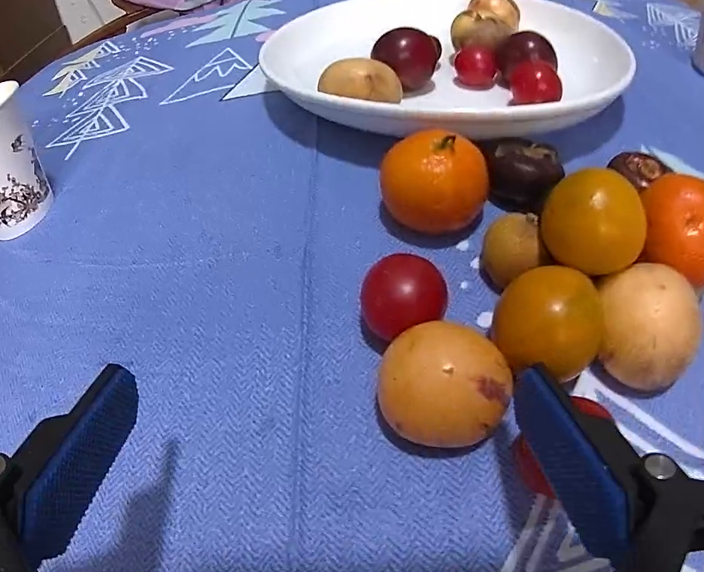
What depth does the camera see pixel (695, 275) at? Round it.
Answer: Pixel (695, 275) sits about 14 centimetres away.
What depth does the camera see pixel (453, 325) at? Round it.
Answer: Pixel (453, 325) sits about 13 centimetres away.
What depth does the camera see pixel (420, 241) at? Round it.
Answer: Pixel (420, 241) sits about 20 centimetres away.
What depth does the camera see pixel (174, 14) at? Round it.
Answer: Pixel (174, 14) sits about 94 centimetres away.
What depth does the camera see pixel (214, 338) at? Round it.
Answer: Pixel (214, 338) sits about 17 centimetres away.
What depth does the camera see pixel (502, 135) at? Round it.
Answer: Pixel (502, 135) sits about 21 centimetres away.
